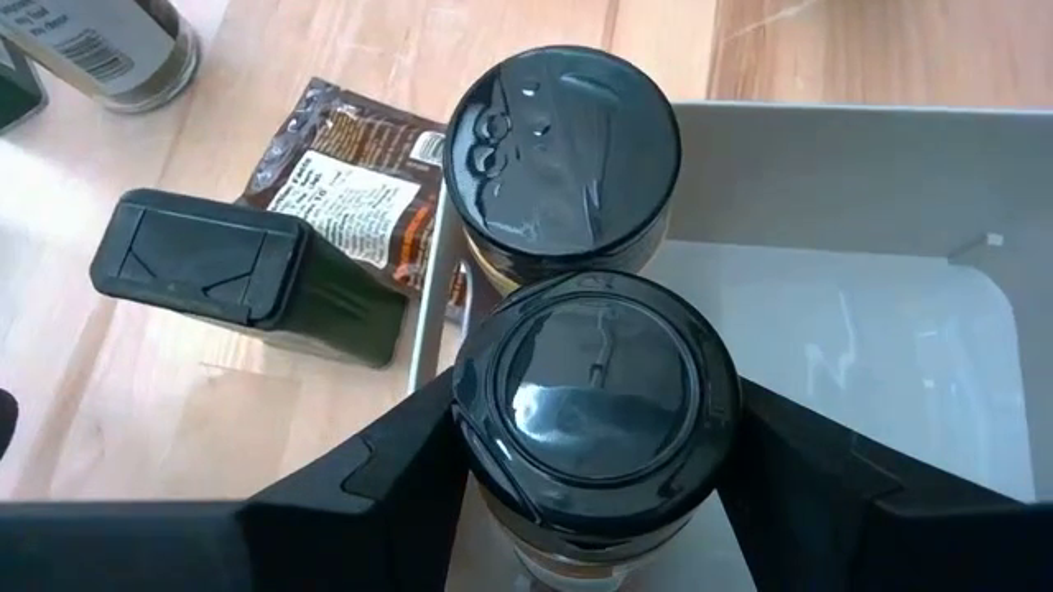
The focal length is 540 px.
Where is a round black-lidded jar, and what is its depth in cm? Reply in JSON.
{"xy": [561, 158], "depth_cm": 9.5}
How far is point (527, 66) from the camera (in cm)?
10.2
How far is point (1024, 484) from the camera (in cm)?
17.4
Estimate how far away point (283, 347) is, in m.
0.21
